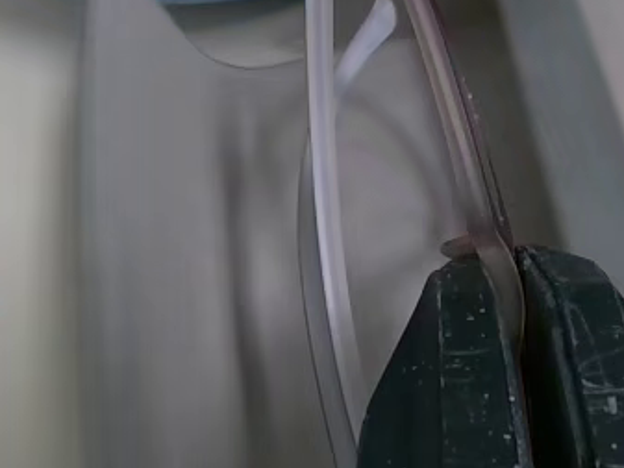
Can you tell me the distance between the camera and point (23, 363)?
0.156 m

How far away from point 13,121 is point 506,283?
0.139 m

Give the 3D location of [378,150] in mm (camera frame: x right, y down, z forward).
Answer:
(14, -17, 146)

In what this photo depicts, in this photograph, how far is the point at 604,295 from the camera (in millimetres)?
78

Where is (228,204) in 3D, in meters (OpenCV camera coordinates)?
(-0.016, -0.006, 0.154)

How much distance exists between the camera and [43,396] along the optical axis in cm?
15.2

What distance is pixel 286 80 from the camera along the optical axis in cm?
16.0

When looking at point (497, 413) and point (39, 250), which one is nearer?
point (497, 413)

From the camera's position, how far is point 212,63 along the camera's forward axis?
0.537 ft

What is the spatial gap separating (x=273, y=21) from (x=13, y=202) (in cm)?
7.3

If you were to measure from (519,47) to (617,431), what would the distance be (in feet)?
0.333

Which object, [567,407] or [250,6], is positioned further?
[250,6]

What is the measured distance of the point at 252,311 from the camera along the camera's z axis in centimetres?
14.6

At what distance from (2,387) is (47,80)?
0.249ft

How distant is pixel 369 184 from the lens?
0.144 meters

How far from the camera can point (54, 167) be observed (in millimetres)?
177

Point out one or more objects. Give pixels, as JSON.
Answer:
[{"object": "glasses", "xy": [324, 95]}, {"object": "case", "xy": [145, 300]}]
